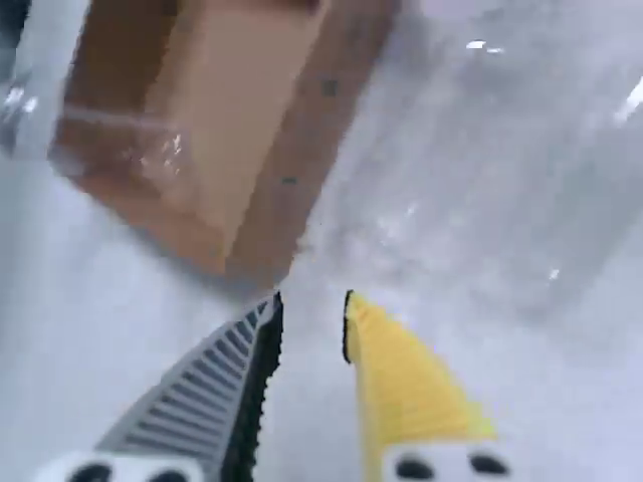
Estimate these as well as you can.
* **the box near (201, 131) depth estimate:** 0.31m
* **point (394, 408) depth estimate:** 0.09m
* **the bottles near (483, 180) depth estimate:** 0.20m
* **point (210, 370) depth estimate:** 0.10m
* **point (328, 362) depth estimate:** 0.24m
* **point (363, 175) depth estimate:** 0.24m
